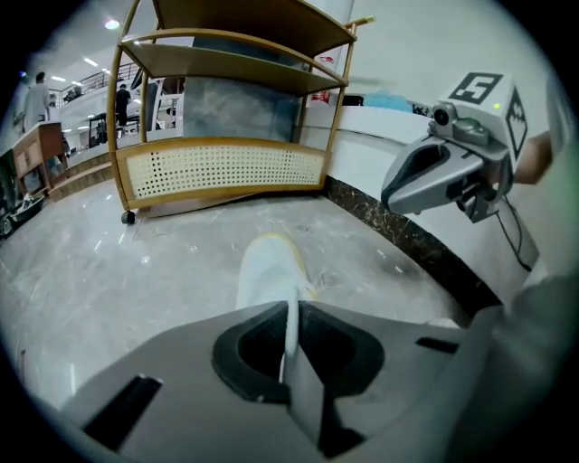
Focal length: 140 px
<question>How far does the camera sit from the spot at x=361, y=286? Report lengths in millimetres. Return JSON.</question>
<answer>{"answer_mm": 248}</answer>
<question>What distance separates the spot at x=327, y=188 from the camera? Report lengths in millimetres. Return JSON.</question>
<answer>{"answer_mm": 590}</answer>
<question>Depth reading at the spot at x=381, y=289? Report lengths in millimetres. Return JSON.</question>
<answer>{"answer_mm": 246}</answer>
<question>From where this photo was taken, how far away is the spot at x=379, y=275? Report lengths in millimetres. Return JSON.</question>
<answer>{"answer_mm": 280}</answer>
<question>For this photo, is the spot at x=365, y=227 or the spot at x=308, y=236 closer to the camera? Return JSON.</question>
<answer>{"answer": "spot at x=308, y=236"}</answer>
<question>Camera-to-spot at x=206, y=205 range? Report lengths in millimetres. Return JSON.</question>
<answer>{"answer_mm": 355}</answer>
